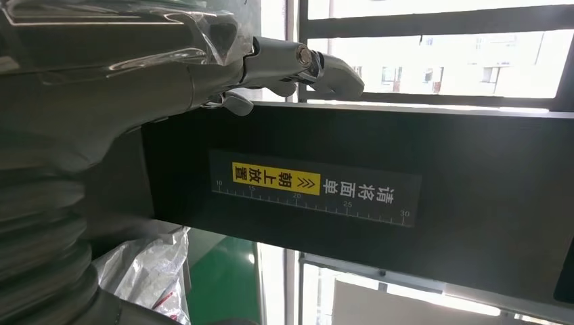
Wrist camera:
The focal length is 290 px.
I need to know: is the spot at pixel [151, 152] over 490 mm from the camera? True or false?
false

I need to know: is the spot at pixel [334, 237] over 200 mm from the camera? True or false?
true

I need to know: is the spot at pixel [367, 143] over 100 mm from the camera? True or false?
true

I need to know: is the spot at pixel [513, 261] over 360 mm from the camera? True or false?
false

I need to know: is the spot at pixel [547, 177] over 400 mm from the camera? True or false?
false

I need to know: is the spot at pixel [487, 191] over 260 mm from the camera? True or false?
false

